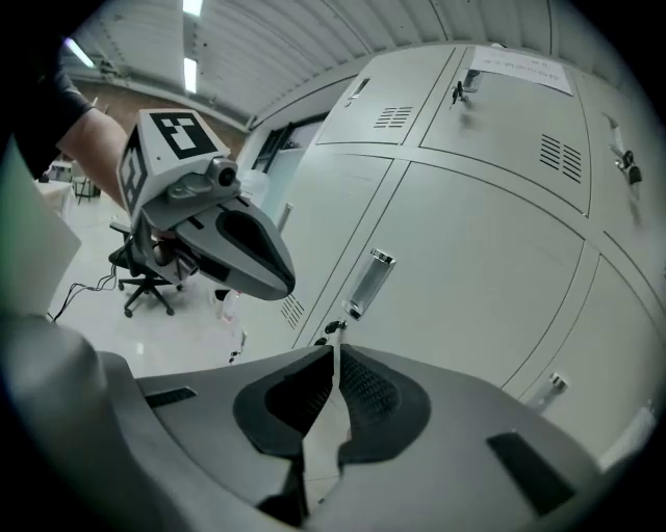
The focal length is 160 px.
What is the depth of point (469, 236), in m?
0.157
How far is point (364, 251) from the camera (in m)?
0.245
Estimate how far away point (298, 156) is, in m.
2.024
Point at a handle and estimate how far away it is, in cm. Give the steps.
Location: (366, 283)
Edge pixels: (352, 316), (386, 252)
Apparent span = sqrt((386 - 352)**2 + (316 - 252)**2) = 72 px
Physical span ~ 11.2 cm
Distance from the camera = focal length * physical span / apparent span = 160 * 11.2 / 72 = 24.9 cm
